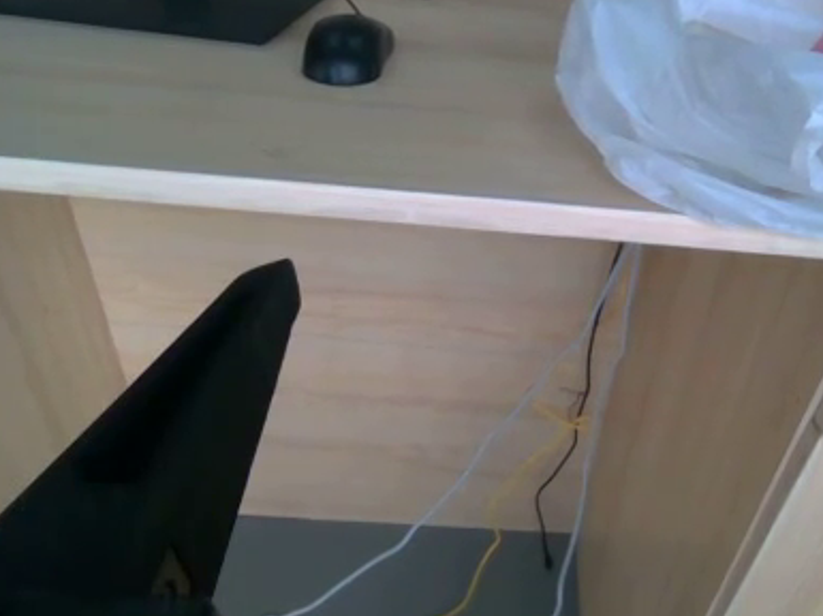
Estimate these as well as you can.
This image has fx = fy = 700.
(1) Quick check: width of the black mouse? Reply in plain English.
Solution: It's about 0.057 meters across.
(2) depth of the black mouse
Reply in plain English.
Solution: Approximately 0.438 meters.
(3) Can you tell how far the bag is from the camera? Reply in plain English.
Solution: Around 0.252 meters.
